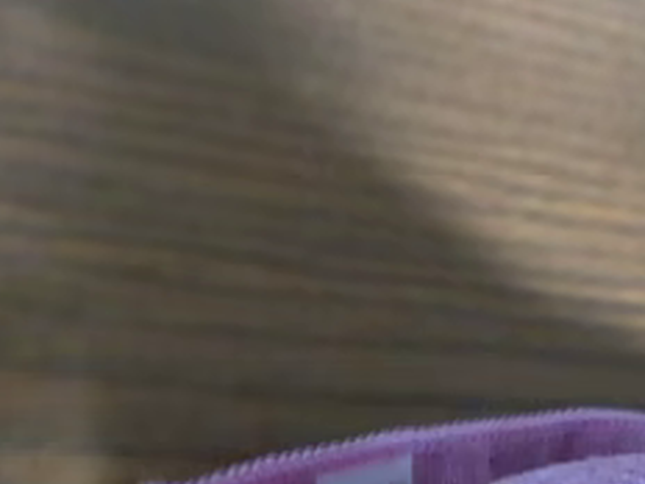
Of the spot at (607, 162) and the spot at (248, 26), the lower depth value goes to the spot at (248, 26).
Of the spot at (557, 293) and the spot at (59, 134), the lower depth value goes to the spot at (59, 134).
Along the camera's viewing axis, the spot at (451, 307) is 20.0 centimeters out.
